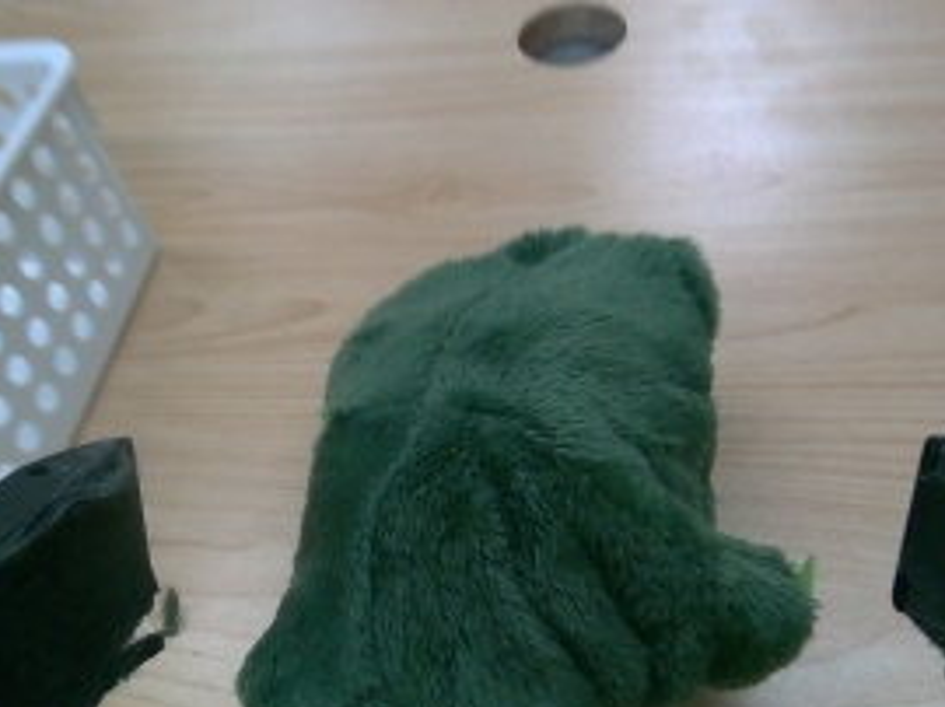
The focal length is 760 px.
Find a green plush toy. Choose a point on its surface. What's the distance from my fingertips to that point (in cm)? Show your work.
Where the fingertips would meet: at (517, 463), depth: about 11.2 cm
Green plush toy: at (526, 526), depth: about 15.0 cm
Forward = object depth - fingertip depth = 15.0 - 11.2 = 3.8 cm
Right of the fingertips: about 0.5 cm
Down from the fingertips: about 1.5 cm
Distance = sqrt(forward^2 + right^2 + down^2) = sqrt(3.8^2 + 0.5^2 + 1.5^2) = 4.1 cm
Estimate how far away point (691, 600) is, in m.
0.152
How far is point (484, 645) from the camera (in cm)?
14.5
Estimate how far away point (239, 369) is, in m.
0.285
